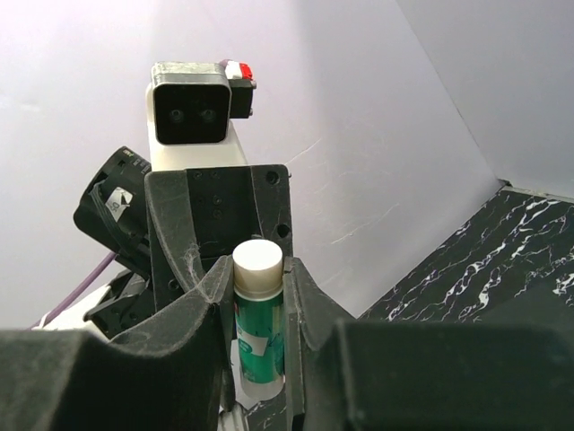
### depth of the spot at <456, 253>
I need it in inches.
29.6 in.

### Which is the more distant of the spot at <143, 174> and the spot at <424, 107>?
The spot at <424, 107>.

### Measure the spot at <556, 239> to the spot at <165, 327>, straight line. I need it in inches.
28.3 in.

### How far into the scene is the spot at <261, 188>, counting from the camera, in inches?
8.5 in.

